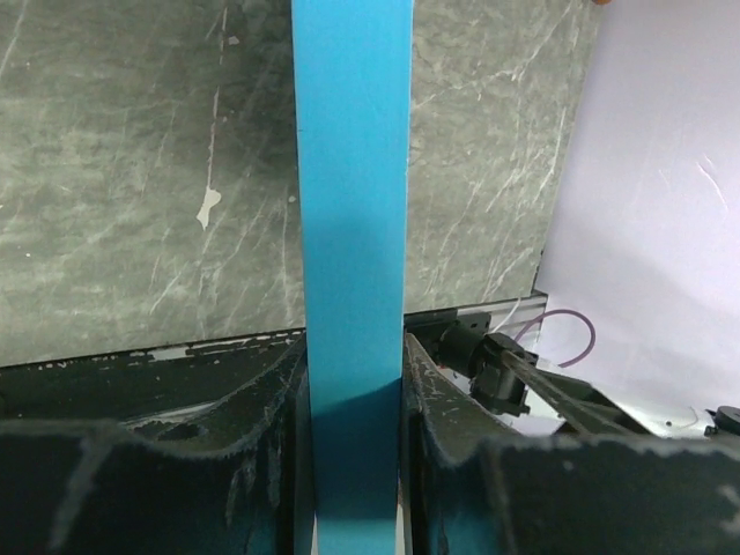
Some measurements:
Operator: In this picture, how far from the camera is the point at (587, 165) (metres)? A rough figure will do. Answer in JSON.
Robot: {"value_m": 0.84}
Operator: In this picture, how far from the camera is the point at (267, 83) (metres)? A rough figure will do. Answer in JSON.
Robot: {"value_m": 0.42}
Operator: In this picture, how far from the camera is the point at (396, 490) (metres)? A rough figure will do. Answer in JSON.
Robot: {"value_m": 0.11}
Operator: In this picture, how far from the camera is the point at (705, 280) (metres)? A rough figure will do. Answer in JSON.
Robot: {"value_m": 0.72}
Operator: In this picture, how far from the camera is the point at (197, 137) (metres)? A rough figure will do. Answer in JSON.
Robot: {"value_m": 0.40}
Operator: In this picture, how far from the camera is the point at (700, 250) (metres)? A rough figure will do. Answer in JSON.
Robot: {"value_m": 0.72}
